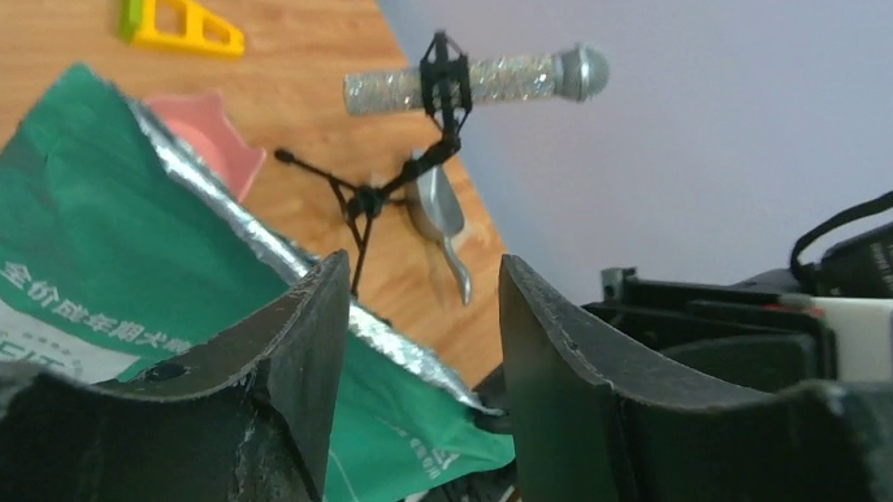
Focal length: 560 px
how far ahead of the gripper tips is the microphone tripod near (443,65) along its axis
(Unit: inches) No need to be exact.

12 in

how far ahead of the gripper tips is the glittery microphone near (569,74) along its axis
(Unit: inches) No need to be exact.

12 in

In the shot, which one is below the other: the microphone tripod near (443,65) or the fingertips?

the fingertips

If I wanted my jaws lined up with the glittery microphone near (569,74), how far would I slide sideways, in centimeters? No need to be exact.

12 cm right

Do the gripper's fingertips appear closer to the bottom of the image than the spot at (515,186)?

yes

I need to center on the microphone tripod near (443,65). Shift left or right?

right

